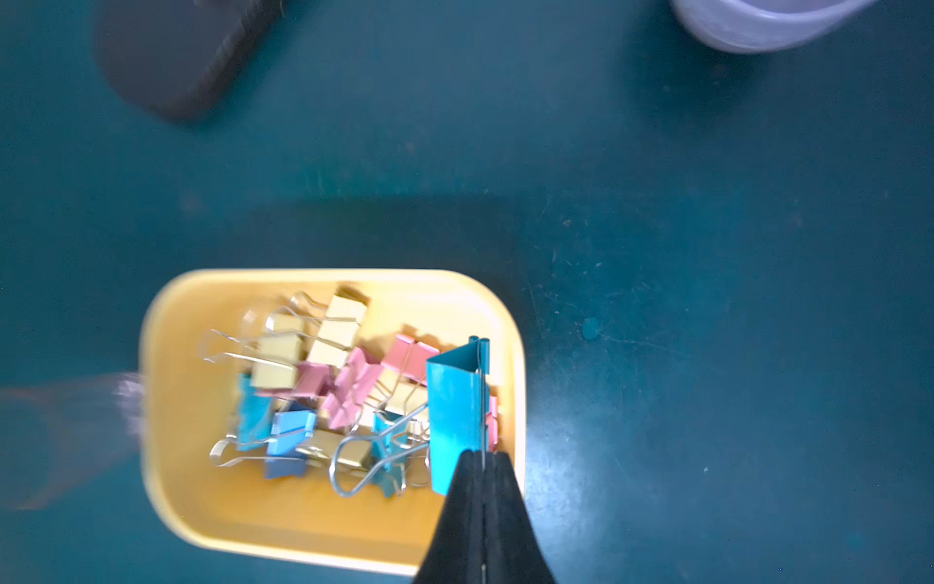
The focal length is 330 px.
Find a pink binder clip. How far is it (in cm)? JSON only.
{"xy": [355, 382], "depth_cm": 24.6}
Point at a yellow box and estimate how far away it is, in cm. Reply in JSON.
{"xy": [228, 509], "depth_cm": 22.0}
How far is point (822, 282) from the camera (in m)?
0.218
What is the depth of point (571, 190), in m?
0.241
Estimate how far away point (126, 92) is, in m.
0.274
